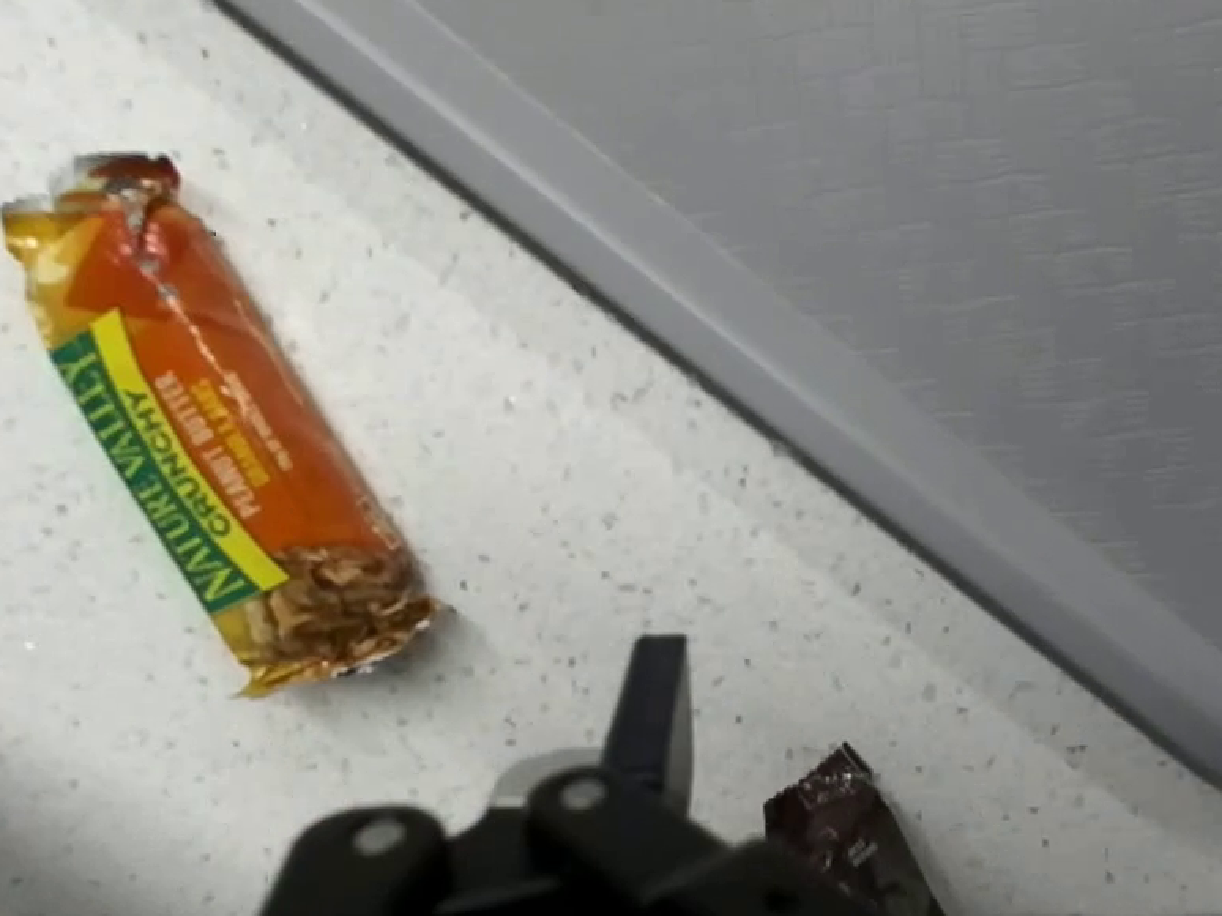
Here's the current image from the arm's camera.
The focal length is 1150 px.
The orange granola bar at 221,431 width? 0.044 metres
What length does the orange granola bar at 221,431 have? 0.121 metres
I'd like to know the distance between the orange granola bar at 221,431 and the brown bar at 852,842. 0.165 metres
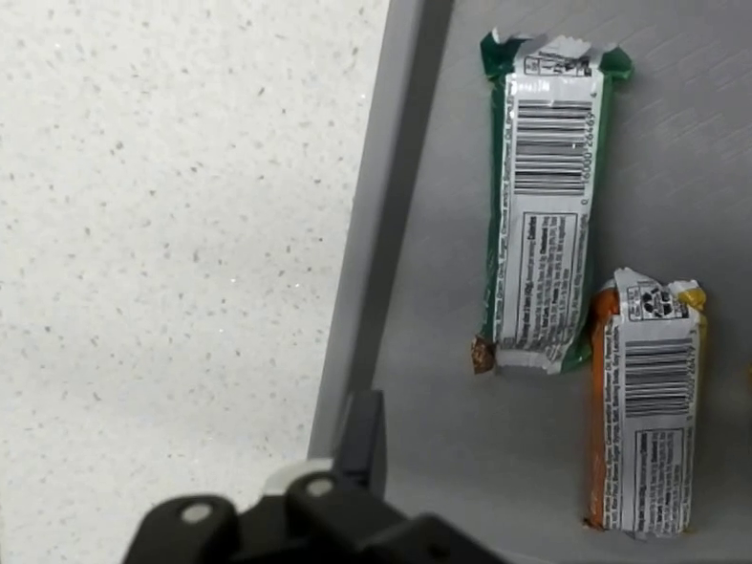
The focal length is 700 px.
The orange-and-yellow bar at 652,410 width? 0.040 metres
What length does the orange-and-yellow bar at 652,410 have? 0.108 metres
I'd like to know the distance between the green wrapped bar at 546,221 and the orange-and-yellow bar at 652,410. 0.084 metres
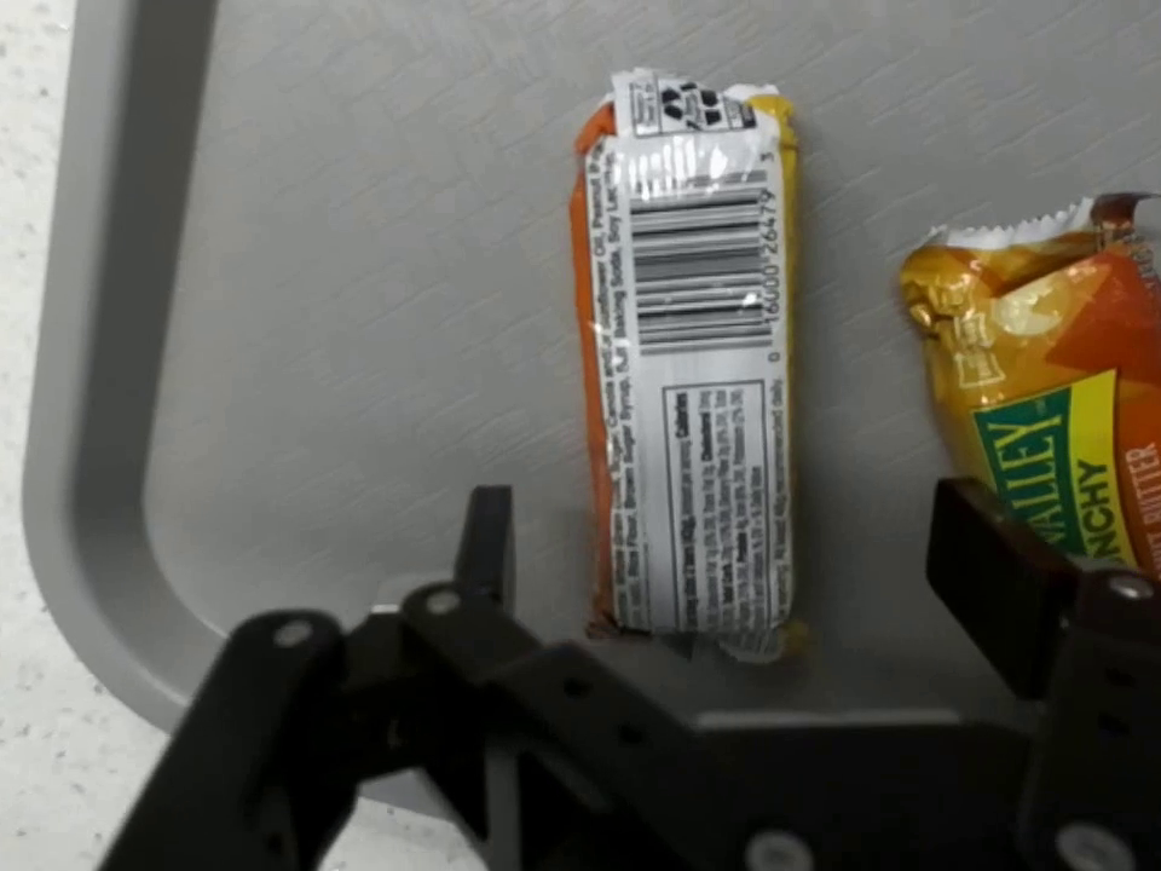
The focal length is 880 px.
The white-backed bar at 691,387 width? 0.039 metres
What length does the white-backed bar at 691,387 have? 0.107 metres
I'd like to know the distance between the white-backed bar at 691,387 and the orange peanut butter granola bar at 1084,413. 0.072 metres
